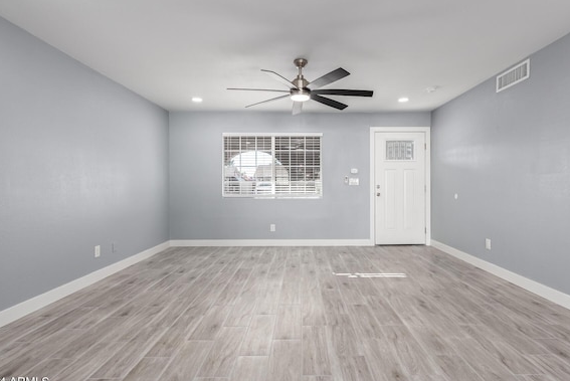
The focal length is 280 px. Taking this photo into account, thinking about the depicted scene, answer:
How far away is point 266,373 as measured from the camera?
173cm

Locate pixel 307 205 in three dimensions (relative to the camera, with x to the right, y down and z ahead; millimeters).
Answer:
(439, 284, 5376)

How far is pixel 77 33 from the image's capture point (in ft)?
8.87

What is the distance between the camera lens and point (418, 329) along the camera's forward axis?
2194mm

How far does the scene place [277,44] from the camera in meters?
2.82

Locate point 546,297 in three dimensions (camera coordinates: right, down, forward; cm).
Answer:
(263, 107, 272)

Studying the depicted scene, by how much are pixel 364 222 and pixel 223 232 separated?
2.68m

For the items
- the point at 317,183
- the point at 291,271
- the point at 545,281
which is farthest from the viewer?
the point at 317,183

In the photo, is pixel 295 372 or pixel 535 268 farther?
pixel 535 268

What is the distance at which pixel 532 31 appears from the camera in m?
2.47

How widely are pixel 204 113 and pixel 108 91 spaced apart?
1.81 metres

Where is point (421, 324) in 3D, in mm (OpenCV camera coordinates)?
(1125, 1093, 2273)

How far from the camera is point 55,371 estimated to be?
6.00 ft

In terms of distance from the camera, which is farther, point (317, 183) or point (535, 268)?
point (317, 183)

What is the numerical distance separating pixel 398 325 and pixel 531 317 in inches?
47.2

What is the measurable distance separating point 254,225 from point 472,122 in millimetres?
3981

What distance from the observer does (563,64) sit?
8.36 feet

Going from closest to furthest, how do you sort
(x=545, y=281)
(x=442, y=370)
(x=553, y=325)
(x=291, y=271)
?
1. (x=442, y=370)
2. (x=553, y=325)
3. (x=545, y=281)
4. (x=291, y=271)

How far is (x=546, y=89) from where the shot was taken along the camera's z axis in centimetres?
274

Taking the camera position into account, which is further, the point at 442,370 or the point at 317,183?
the point at 317,183

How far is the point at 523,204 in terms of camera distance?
3.06 meters

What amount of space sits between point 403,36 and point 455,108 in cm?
248

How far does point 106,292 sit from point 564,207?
4.74 m
